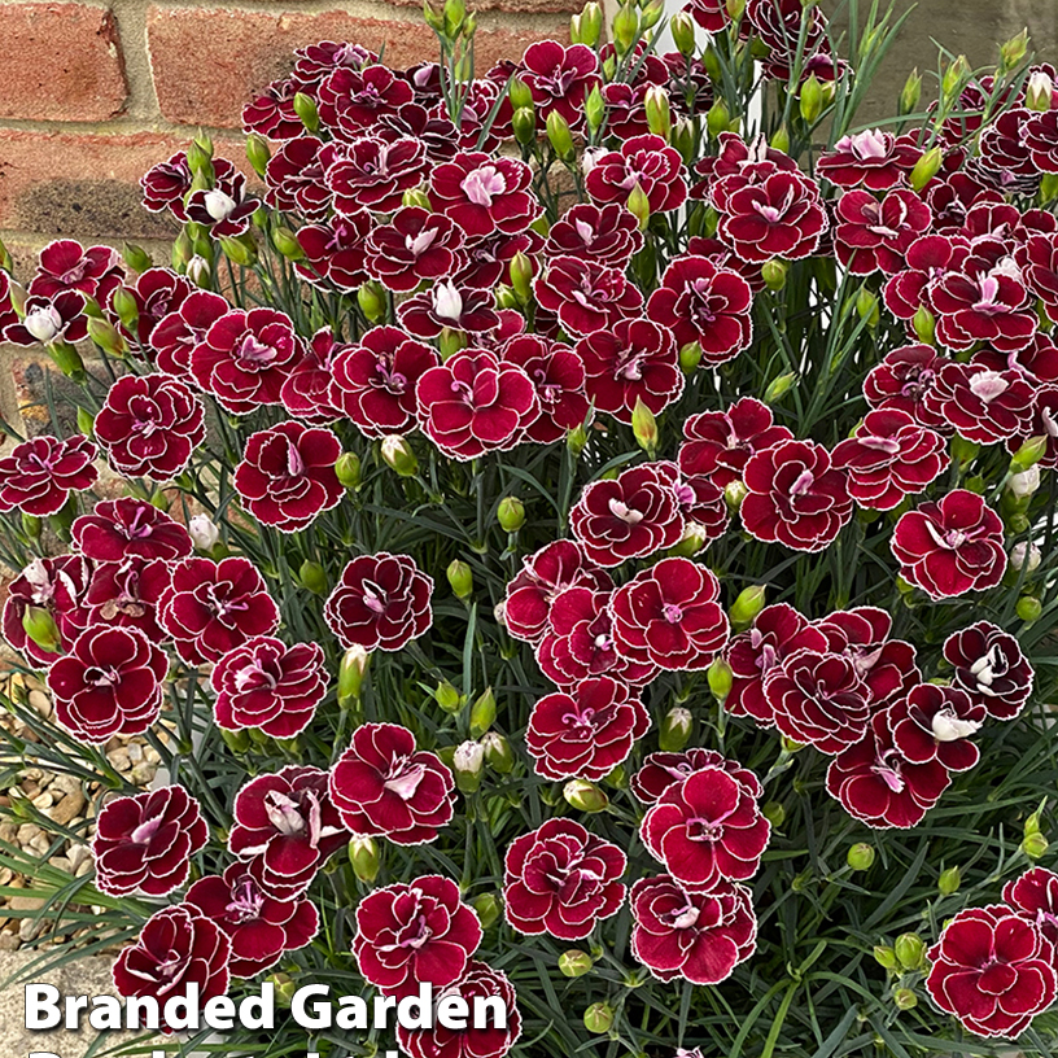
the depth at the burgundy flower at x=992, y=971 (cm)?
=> That's 66.3 cm.
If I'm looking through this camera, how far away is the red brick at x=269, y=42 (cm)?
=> Depth: 103.6 cm.
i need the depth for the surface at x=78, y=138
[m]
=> Maybe 1.087 m.
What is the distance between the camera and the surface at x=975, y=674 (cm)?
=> Depth: 70.6 cm.
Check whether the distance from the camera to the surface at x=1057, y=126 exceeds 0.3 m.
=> yes
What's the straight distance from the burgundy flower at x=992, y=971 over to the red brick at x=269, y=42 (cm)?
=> Looks like 61.0 cm.
